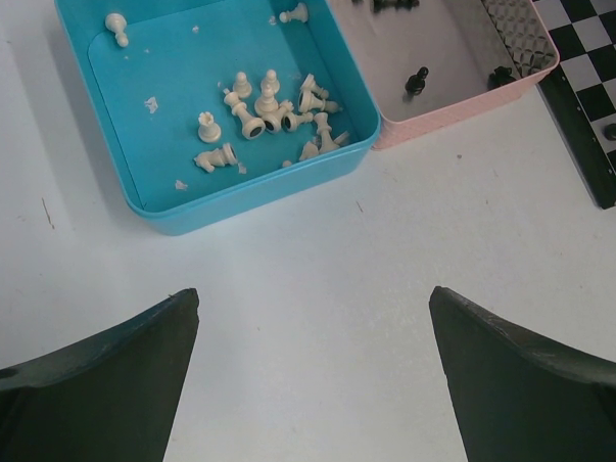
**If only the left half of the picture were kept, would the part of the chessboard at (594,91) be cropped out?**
yes

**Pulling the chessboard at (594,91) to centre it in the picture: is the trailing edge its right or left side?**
right

